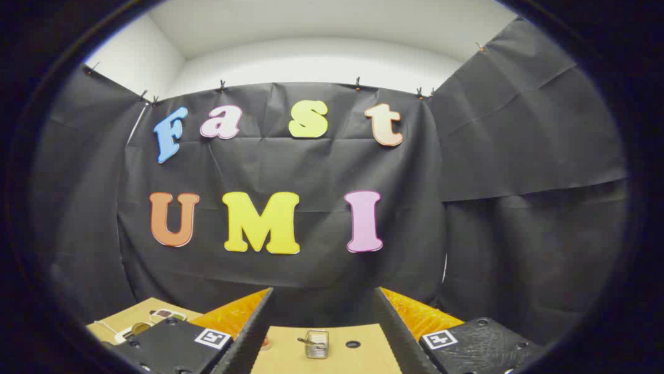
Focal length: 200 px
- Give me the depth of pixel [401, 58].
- around 1.103 m
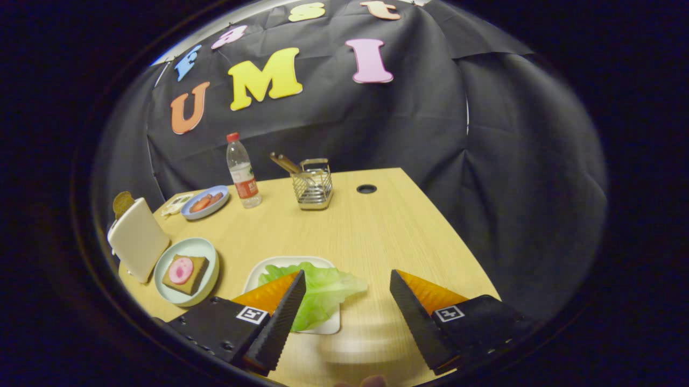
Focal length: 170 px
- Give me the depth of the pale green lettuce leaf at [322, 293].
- around 0.177 m
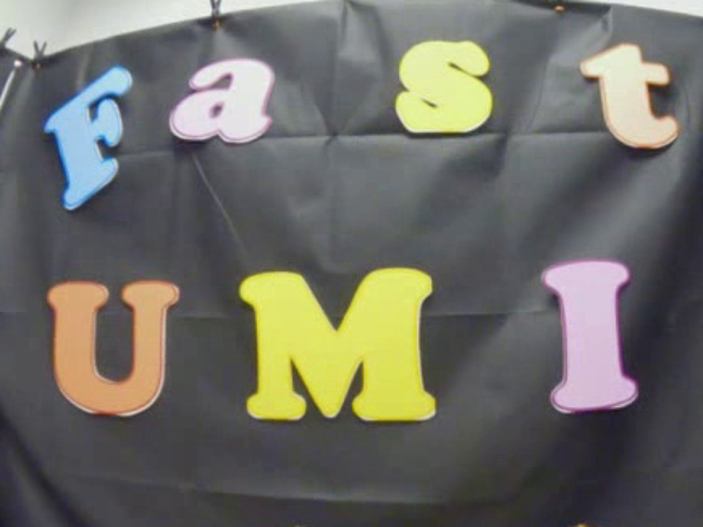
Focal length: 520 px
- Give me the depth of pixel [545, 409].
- around 0.855 m
